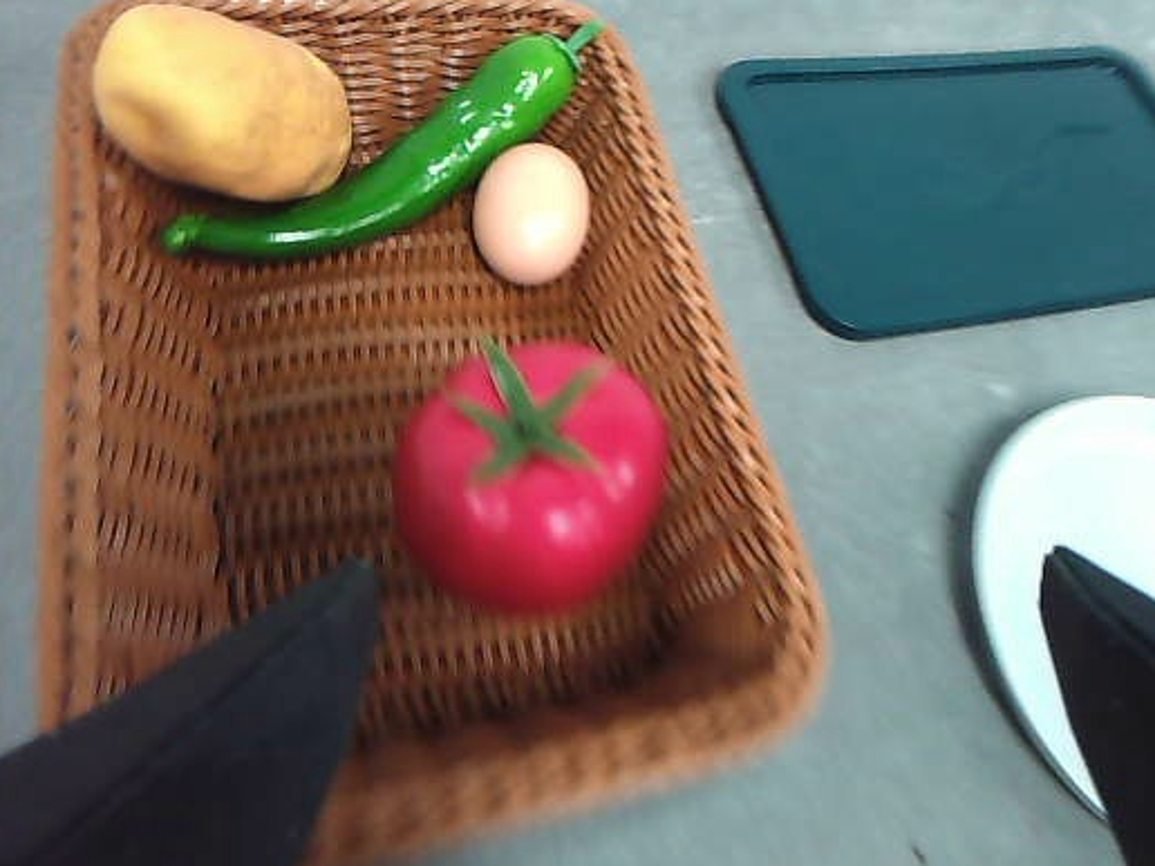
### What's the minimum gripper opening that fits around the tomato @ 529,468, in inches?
Something like 3.1 in.

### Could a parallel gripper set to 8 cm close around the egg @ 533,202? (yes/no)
yes

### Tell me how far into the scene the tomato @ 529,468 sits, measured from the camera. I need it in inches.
11.2 in or so.

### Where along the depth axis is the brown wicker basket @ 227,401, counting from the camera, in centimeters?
Looks like 34.1 cm.

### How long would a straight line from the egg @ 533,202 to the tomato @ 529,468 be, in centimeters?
~12.2 cm

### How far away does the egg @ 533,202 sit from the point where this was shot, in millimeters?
Around 371 mm.

